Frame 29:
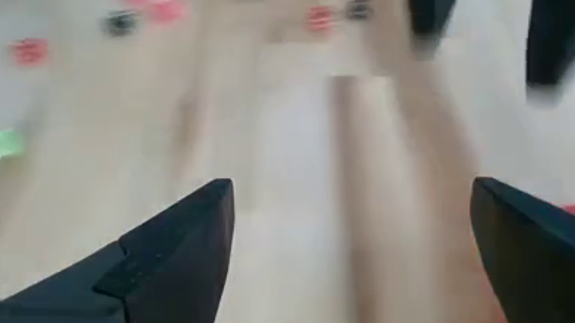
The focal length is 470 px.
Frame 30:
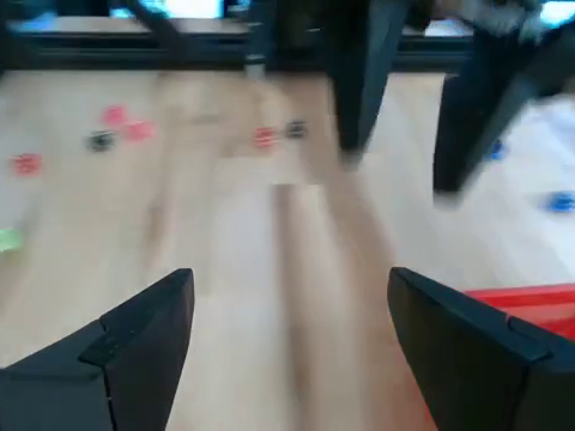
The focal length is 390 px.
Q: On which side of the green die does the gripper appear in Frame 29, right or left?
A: right
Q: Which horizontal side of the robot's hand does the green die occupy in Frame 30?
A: left
